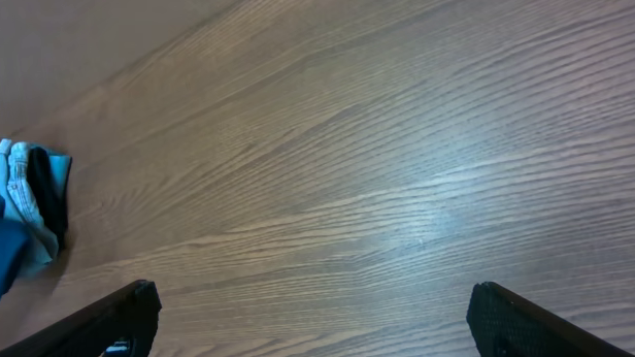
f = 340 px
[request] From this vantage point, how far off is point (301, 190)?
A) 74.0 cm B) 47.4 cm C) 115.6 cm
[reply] B
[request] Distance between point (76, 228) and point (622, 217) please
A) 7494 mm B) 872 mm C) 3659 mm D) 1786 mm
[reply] B
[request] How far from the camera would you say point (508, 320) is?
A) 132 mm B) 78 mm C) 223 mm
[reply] B
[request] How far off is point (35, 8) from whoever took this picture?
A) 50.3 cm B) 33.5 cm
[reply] A
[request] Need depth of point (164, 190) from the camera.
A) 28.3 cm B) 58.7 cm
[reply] B
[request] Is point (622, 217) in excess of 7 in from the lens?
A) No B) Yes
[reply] B
